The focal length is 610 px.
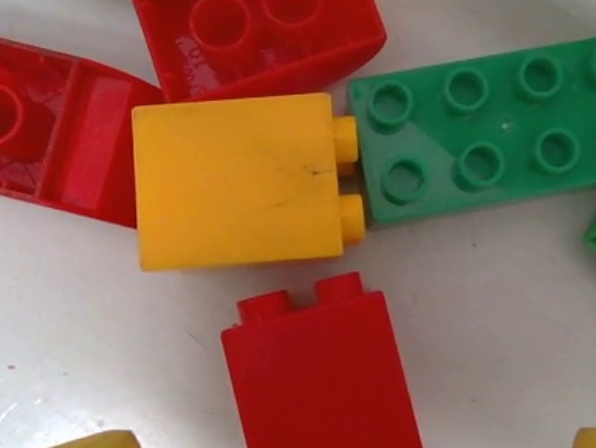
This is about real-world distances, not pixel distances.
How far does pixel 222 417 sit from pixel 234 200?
5.7 centimetres

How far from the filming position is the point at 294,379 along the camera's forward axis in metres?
0.11

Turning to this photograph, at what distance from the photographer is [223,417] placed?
14.4 cm

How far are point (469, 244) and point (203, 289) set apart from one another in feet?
0.21

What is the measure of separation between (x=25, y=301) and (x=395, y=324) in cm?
8.8

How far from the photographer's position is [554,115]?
0.418 feet

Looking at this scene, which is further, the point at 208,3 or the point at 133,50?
the point at 133,50

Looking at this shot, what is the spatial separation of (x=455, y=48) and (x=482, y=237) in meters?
0.05

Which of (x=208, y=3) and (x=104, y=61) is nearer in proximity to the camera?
(x=208, y=3)

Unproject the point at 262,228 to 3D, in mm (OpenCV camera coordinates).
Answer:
(-7, 1, 116)

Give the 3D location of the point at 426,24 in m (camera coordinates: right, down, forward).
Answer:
(0.032, -0.050, 0.150)

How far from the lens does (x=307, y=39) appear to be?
13.0cm

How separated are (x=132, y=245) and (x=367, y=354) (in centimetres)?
6.5

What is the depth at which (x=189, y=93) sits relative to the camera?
5.14 inches

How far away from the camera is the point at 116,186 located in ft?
0.44

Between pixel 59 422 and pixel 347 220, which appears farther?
pixel 59 422

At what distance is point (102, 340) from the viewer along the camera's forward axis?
0.15 meters

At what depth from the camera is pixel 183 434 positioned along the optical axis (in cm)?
14.4

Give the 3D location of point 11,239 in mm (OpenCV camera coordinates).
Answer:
(-68, 4, 150)

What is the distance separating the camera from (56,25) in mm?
155

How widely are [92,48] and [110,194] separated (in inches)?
1.73
